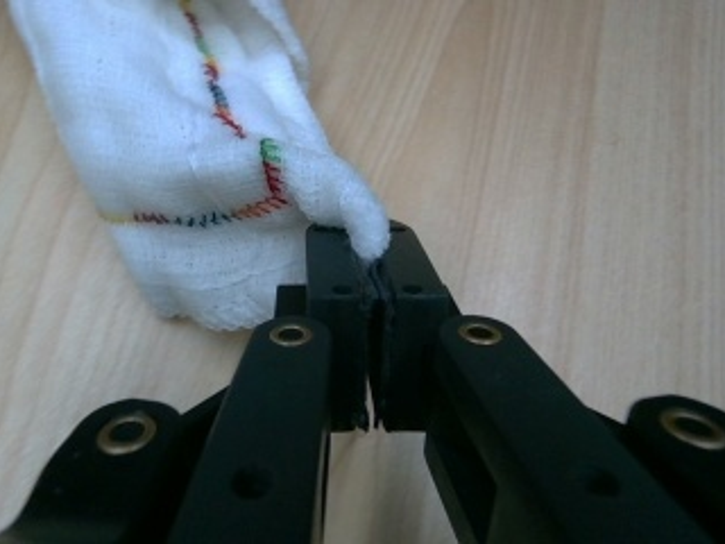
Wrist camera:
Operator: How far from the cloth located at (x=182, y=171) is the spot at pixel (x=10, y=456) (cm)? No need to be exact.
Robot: 8 cm
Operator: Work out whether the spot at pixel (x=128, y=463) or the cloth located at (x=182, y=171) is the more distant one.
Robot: The cloth located at (x=182, y=171)
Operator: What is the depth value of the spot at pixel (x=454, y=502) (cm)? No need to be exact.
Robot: 7 cm
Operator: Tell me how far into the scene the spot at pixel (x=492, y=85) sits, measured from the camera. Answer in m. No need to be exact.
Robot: 0.15 m
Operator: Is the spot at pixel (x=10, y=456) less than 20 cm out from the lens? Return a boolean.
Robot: True
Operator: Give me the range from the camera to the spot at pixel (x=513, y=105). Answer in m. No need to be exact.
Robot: 0.15 m
